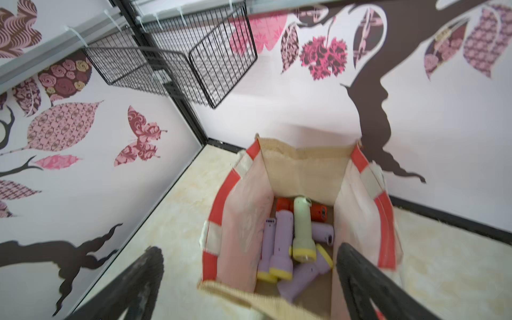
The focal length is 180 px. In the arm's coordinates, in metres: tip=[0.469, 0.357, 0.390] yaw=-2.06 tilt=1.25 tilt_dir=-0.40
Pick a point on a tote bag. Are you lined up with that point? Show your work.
Tote bag: at (302, 172)
Where the gripper would land if lowered vertically: (283, 298)
Gap right in the image ≈ 0.053 m
Gap up in the image ≈ 0.194 m
Image right, in the arm's axes = (cos(yaw), sin(yaw)) = (cos(-2.06), sin(-2.06)) = (-0.470, -0.883)
Image up, in the arm's axes = (-sin(yaw), cos(yaw)) = (0.883, -0.470)
Move = gap right * image right + gap up * image up = 0.053 * (-0.470, -0.883) + 0.194 * (0.883, -0.470) = (0.146, -0.138) m
Target = tip + move = (0.469, 0.357) + (0.146, -0.138) = (0.615, 0.219) m
Length of the move = sqrt(0.146^2 + (-0.138)^2) = 0.201 m
Lined up (within 0.02 m)? 0.201 >= 0.02, so no
